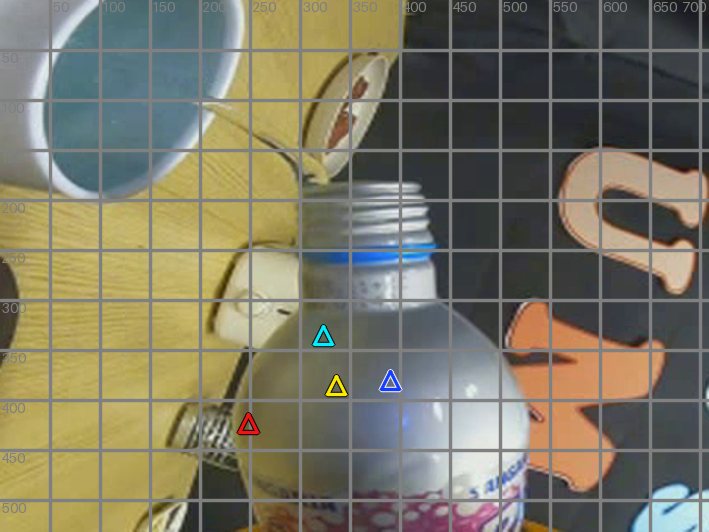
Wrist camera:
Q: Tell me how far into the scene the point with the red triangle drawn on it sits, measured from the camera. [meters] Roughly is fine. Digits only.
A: 0.11
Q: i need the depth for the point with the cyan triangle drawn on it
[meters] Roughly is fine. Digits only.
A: 0.11
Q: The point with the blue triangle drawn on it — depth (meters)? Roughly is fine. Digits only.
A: 0.10
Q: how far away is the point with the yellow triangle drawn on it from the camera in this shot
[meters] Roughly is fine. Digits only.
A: 0.10
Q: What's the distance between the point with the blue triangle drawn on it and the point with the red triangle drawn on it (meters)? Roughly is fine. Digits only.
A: 0.03
